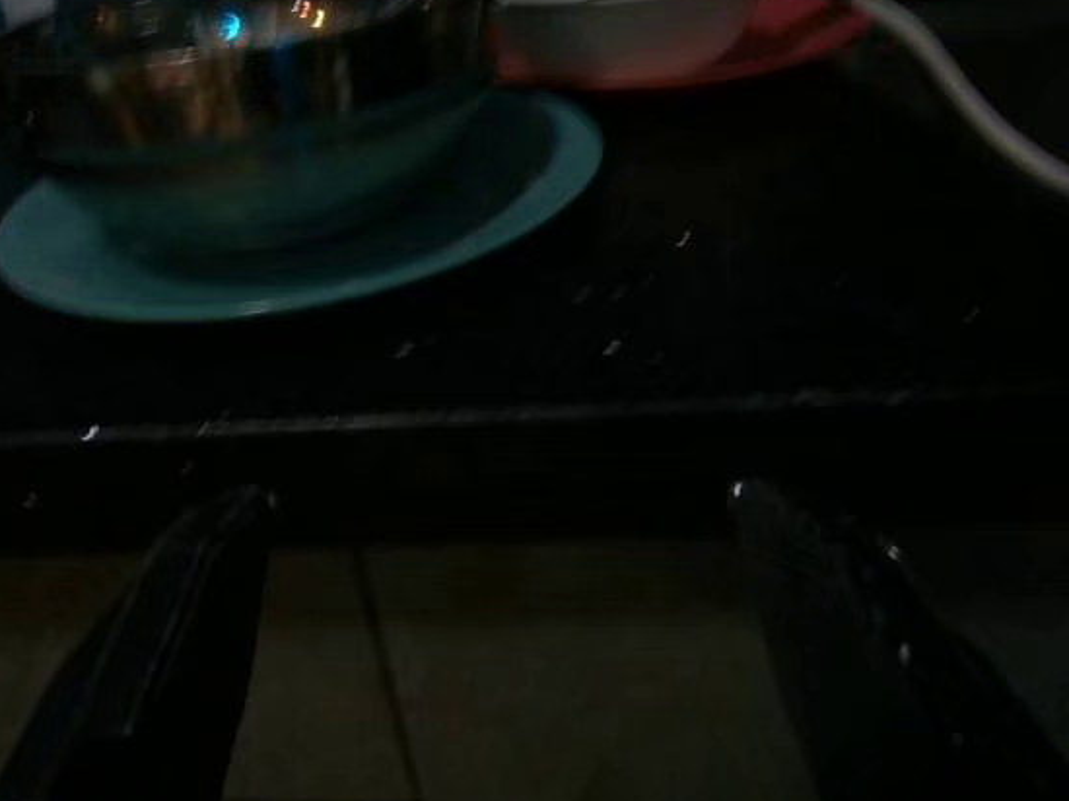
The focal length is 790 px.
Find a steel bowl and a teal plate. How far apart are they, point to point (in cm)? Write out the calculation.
Steel bowl: at (210, 90), depth ≈ 20.3 cm
Teal plate: at (531, 152), depth ≈ 28.9 cm
Difference in the image plane ≈ 9.1 cm
Depth difference = 28.9 − 20.3 = 8.6 cm
Straight-line distance = √(difference in the image plane² + depth difference²) = √(9.1² + 8.6²) = 12.5 cm
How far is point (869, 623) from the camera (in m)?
0.08
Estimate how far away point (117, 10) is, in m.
0.29
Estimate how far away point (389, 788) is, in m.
0.34
